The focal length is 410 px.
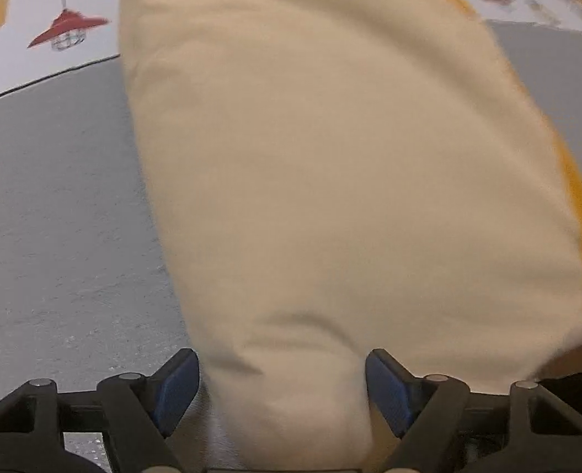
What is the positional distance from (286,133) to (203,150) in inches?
1.32

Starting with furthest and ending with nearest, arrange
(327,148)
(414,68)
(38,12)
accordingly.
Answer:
(38,12)
(414,68)
(327,148)

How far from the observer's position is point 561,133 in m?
0.344

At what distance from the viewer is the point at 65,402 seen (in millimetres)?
82

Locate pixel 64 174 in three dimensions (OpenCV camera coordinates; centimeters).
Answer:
(-14.1, -4.0, 22.8)

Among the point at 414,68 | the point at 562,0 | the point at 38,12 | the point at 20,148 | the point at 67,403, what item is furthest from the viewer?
the point at 562,0

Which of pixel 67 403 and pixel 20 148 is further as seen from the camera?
pixel 20 148

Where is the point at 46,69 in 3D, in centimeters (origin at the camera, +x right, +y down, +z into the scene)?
(-19.8, -13.8, 27.2)

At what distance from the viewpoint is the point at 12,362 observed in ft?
0.548

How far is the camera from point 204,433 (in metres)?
0.168

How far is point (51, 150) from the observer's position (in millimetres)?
235

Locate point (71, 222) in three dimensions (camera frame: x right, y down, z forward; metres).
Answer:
(-0.126, -0.009, 0.213)

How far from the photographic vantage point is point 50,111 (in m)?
0.251

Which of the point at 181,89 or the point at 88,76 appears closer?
the point at 181,89

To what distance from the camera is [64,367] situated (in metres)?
0.173

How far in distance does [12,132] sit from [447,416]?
0.302m

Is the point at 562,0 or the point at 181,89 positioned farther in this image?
the point at 562,0

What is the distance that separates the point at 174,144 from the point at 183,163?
0.011 m

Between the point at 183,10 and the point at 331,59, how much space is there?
7.5 centimetres

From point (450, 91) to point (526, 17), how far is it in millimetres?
481

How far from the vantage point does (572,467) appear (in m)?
0.051

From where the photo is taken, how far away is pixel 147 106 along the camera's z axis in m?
0.166

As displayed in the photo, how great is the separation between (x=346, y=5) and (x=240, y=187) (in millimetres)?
124
